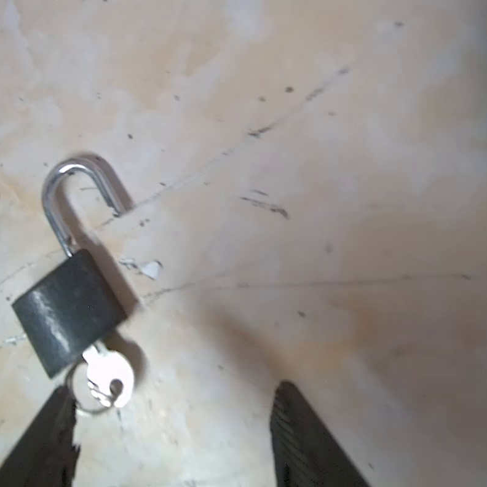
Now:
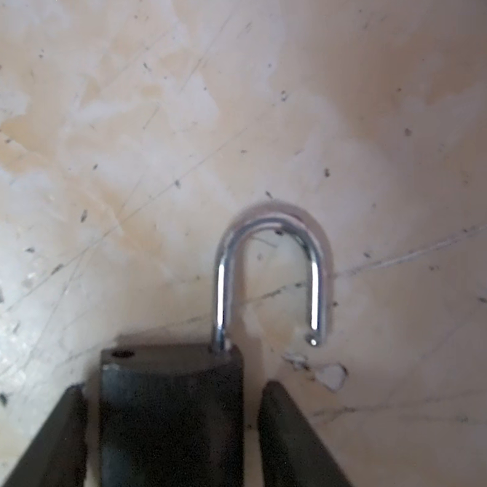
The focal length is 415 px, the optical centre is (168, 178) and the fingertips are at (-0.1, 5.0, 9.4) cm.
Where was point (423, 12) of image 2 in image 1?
[175, 19]
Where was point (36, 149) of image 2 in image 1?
out of view
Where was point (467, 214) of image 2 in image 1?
[224, 142]
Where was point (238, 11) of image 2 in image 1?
[66, 52]
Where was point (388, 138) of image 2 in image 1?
[166, 105]
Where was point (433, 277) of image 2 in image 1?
[207, 189]
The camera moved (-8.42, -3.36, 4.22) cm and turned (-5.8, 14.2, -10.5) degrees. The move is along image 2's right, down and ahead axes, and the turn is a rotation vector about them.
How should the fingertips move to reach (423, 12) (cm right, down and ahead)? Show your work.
Same point in image 1: (175, 19)
Lens distortion: small
Corrected for the turn = (175, 19) rotated by (5.8, -14.2, 10.5) degrees = (104, -40)
Parallax in x = 104 - 423 = -319 px
Pixels from centre = 104 - 168 = -64 px
Depth = (focal length × move right - pixels from centre × move ahead) / parallax = (415 × (-8.42) - (-64) × 4.22) / (-319) = (-3494.3 - (-270.08)) / (-319) = -3224.22 / (-319) = 10.1 cm
Right of the camera ≈ 6.2 cm
Down from the camera ≈ -3.8 cm
From the fingertips = (right, down, depth) - fingertips = (6.2, -3.8, 10.1) - (-0.1, 5.0, 9.4) = (6.3, -8.8, 0.7) cm
If I closed now, would that point be between the fingertips? no
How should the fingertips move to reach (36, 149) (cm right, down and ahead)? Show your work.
Same point in image 1: out of view, so can't triangulate
Depth ≈ 10.1 cm
Right of the camera = (x - centre x) × depth / focal length = (36 - 168) × 10.1 / 415 = -3.2 cm
Down from the camera = (y - centre y) × depth / focal length = (149 - 178) × 10.1 / 415 = -0.7 cm
From the fingertips = (right, down, depth) - fingertips = (-3.2, -0.7, 10.1) - (-0.1, 5.0, 9.4) = (-3.1, -5.7, 0.7) cm
If I closed now, would that point be between the fingertips? no
